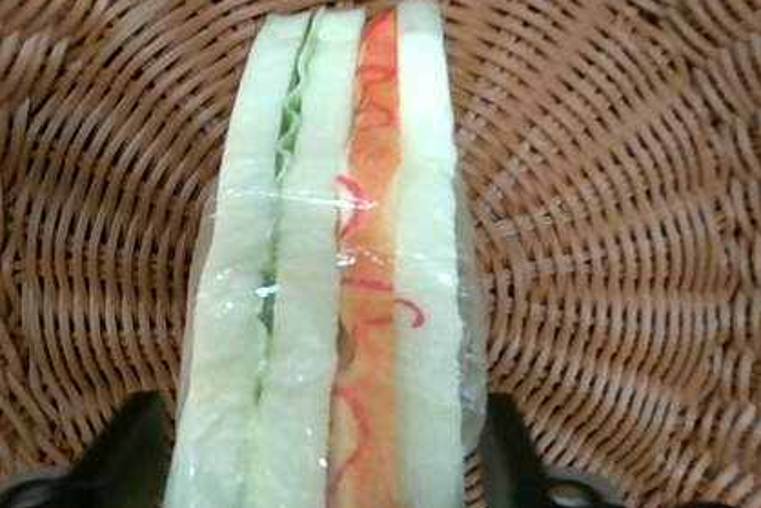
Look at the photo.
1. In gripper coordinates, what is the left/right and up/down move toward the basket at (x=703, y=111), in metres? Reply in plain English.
To line the gripper up with the basket at (x=703, y=111) in its own frame, it should move 0.110 m to the right and 0.068 m up.
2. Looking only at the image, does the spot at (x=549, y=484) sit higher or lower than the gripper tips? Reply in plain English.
The spot at (x=549, y=484) is lower in the image.
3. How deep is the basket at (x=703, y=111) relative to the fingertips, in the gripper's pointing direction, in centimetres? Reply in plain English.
The along-axis distance from the fingertips to the basket at (x=703, y=111) works out to 5.9 cm.
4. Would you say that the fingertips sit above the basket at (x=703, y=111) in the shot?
No.
